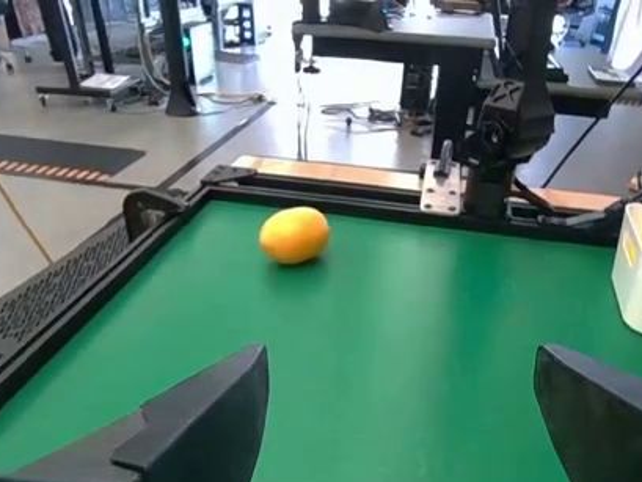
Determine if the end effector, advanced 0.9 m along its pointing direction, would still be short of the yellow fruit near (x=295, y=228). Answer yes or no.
No
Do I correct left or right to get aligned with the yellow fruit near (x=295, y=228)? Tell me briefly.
Looks like left.
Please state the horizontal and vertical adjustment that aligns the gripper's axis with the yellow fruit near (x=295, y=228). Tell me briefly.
Shift 0.077 m to the left and 0.068 m down.
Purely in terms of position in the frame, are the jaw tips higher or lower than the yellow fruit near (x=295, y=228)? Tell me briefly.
The jaw tips are lower in the frame.
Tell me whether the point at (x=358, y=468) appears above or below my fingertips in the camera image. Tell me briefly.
In the camera image, the point at (x=358, y=468) is below the fingertips.
